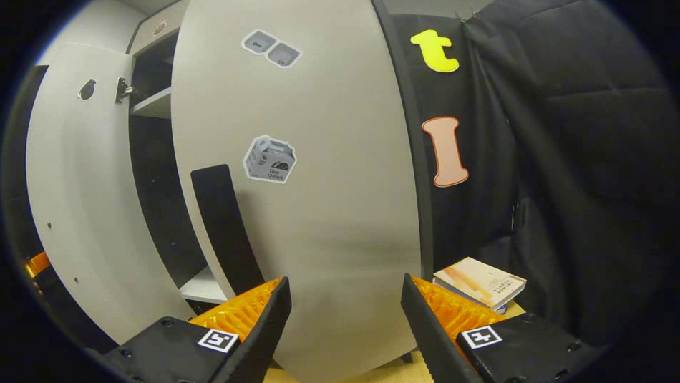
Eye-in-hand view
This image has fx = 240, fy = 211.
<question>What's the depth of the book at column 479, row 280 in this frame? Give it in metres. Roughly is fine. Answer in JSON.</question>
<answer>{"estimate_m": 0.57}</answer>
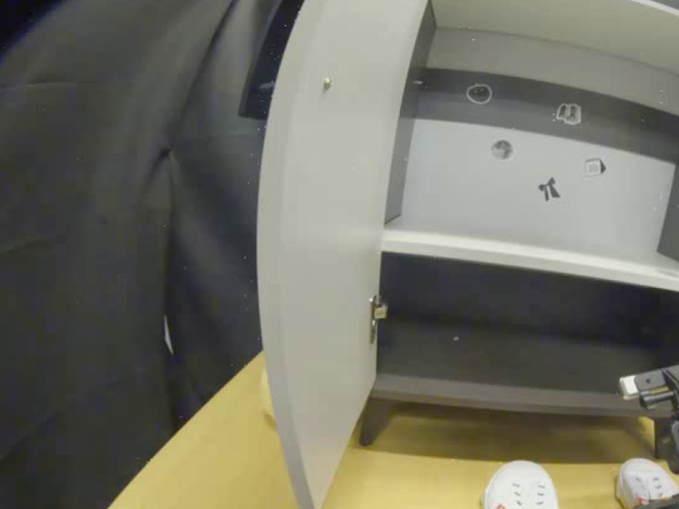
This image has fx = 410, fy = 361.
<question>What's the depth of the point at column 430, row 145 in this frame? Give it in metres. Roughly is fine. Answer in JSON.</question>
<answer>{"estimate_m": 0.65}</answer>
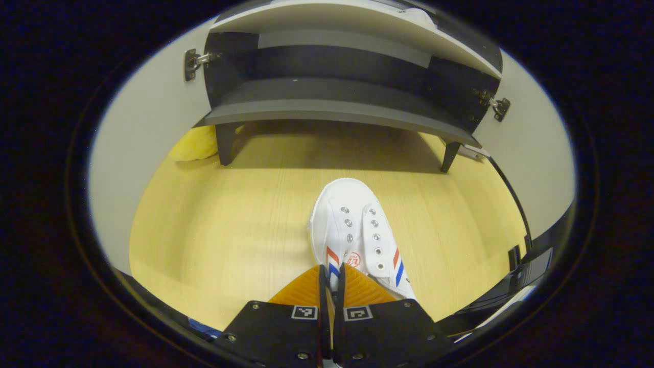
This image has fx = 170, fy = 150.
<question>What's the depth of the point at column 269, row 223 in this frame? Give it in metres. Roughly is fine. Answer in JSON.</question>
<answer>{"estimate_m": 0.20}</answer>
